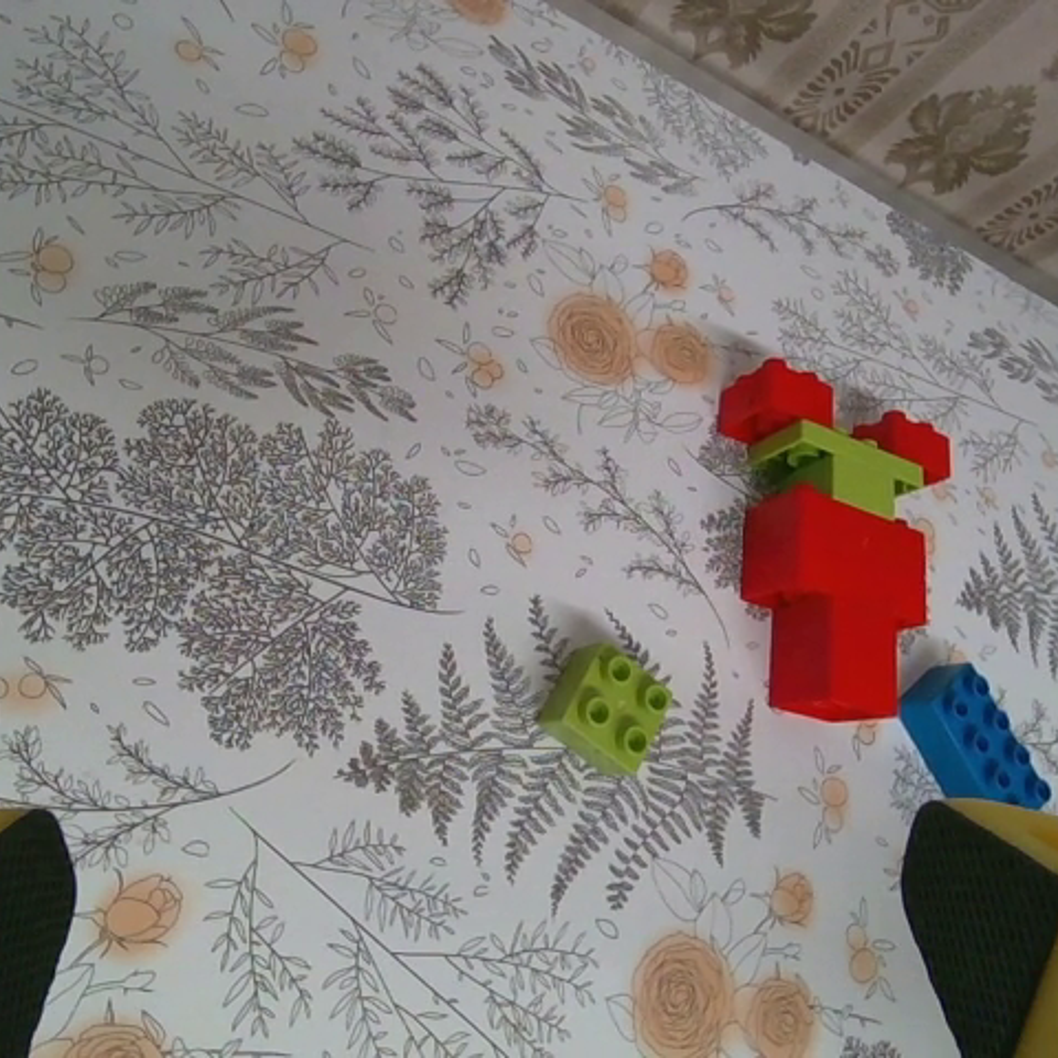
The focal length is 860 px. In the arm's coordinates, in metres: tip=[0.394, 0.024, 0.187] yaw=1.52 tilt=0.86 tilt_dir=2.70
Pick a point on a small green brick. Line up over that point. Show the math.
Small green brick: at (607, 706)
Spot straight below the gripper: (240, 831)
Gap right in the image ≈ 0.108 m
Gap up in the image ≈ 0.037 m
Image right, in the arm's axes = (cos(yaw), sin(yaw)) = (cos(1.52), sin(1.52)) = (0.051, 0.999)
Image up, in the arm's axes = (-sin(yaw), cos(yaw)) = (-0.999, 0.051)
Move = gap right × image right + gap up × image up = 0.108 × (0.051, 0.999) + 0.037 × (-0.999, 0.051) = (-0.031, 0.110) m
Target = tip + move = (0.394, 0.024) + (-0.031, 0.110) = (0.363, 0.134) m
Length of the move = √((-0.031)² + 0.110²) = 0.114 m
Lined up to begin with (within 0.02 m)? 0.114 ≥ 0.02, so no
